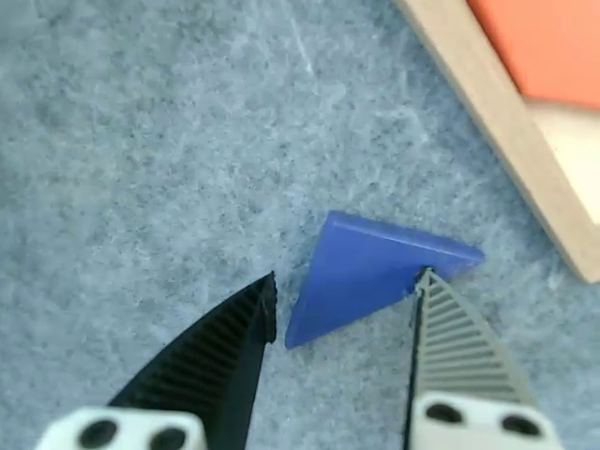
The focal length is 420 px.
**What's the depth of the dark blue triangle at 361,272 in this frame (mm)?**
About 119 mm.

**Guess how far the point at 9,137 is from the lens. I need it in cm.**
About 11.4 cm.

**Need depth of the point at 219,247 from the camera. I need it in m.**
About 0.126 m.

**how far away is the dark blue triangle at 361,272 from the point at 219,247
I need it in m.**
About 0.042 m.

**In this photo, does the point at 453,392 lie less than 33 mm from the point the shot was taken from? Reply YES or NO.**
NO.

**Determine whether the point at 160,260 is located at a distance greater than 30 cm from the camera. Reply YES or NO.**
NO.

